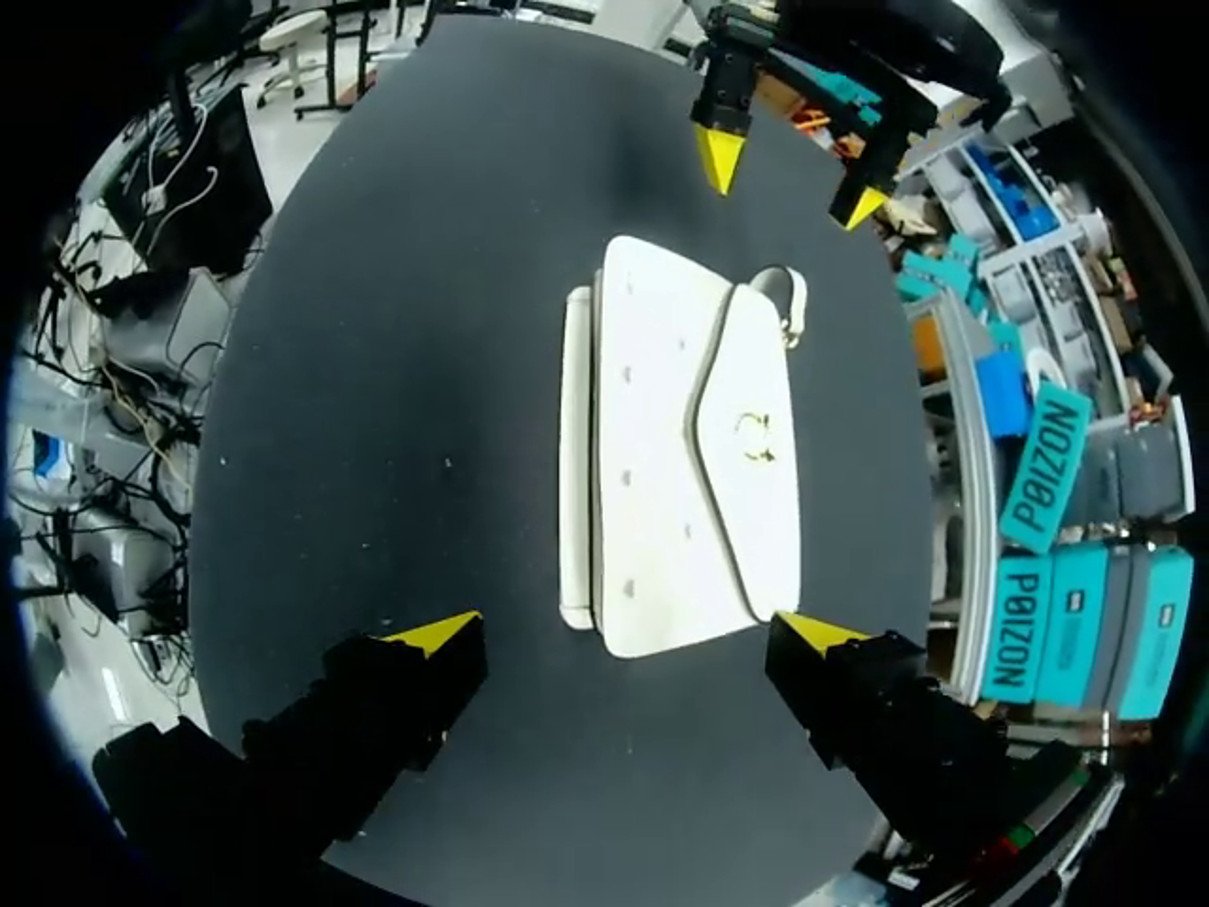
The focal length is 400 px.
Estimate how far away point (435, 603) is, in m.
0.178
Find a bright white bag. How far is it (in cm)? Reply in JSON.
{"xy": [677, 458], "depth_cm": 18.4}
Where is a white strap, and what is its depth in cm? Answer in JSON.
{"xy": [779, 278], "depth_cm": 25.8}
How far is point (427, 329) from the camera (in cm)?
19.4
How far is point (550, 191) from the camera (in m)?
0.238
